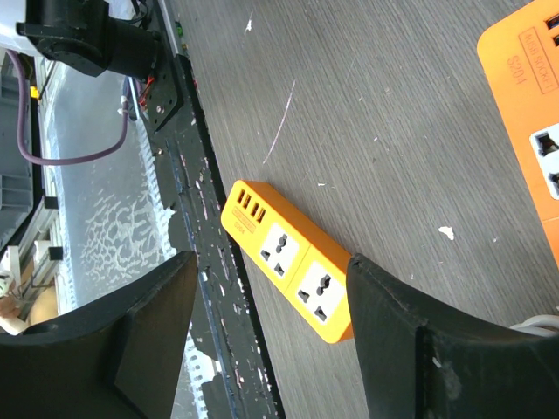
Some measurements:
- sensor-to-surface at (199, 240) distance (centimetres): 42.1
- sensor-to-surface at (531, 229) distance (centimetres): 20.3
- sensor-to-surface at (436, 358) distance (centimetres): 6.6
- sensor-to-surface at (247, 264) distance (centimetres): 36.6
